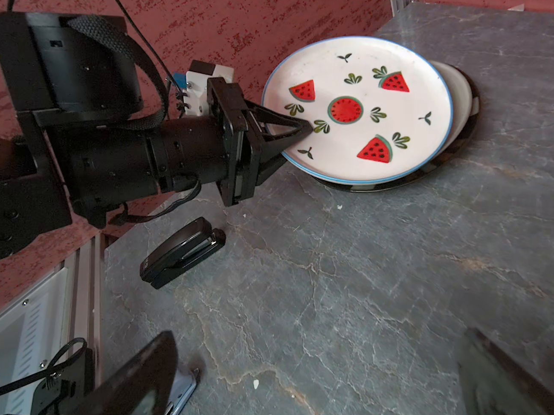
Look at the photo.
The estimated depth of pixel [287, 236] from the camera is 346 mm.
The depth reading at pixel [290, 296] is 301 mm.
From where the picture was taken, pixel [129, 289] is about 427 mm away.
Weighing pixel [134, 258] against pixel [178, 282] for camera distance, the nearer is pixel [178, 282].
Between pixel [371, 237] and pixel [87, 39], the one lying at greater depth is pixel [371, 237].
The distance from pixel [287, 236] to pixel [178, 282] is 153 mm.
